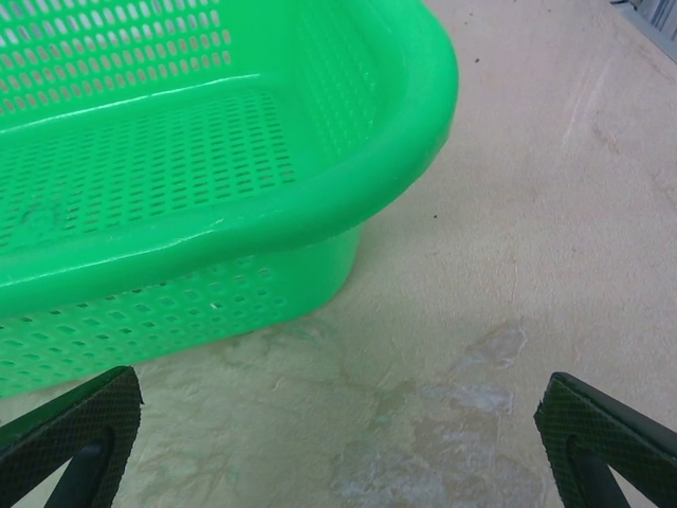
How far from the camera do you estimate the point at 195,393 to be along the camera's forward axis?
0.526ft

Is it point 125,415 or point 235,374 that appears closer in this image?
point 125,415

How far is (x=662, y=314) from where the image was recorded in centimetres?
16.1

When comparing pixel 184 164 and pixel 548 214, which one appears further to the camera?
pixel 184 164

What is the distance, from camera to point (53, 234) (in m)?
0.212

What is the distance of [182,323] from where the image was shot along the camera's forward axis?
0.441ft

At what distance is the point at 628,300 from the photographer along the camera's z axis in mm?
167

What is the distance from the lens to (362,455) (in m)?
0.141

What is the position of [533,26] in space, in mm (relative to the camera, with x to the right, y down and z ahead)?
(148, -168, 309)

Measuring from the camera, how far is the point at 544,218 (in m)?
0.196

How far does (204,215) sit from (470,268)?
135mm

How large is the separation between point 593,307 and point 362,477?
0.369 feet

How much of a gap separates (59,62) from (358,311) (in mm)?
239

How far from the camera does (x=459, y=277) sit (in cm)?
18.1

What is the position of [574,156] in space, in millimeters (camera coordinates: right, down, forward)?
(127, -51, 220)

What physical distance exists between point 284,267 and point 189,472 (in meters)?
0.083

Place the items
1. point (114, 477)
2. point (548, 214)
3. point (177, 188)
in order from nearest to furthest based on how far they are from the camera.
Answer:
point (114, 477), point (548, 214), point (177, 188)
